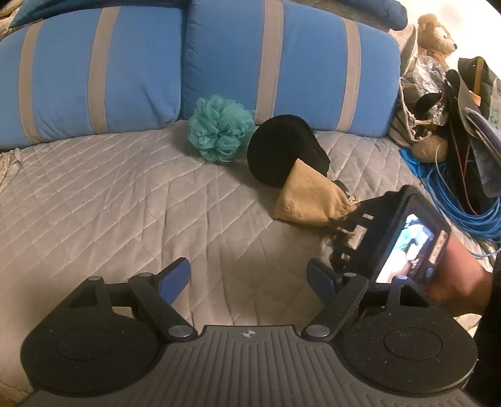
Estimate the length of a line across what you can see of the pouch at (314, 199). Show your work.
Real size ≈ 8.4 cm
Endpoints: (298, 224), (328, 179)
Size in pixels = √((328 − 298)² + (224 − 179)²) = 54 px
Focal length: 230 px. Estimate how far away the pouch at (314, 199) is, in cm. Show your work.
Distance = focal length × real size / size in pixels = 230 × 8.4 / 54 = 35.8 cm
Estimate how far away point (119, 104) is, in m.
0.412
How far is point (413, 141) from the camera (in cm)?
53.2
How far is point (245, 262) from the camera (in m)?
0.290
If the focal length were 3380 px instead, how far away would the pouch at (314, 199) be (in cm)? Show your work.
Distance = focal length × real size / size in pixels = 3380 × 8.4 / 54 = 525.8 cm
